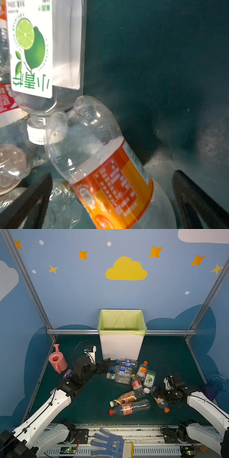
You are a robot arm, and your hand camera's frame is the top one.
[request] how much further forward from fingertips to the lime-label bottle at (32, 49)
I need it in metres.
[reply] About 0.05 metres.
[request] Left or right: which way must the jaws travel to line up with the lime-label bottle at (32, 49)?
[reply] I'm going with left.
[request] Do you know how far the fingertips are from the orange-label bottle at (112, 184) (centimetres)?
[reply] It measures 1 centimetre.
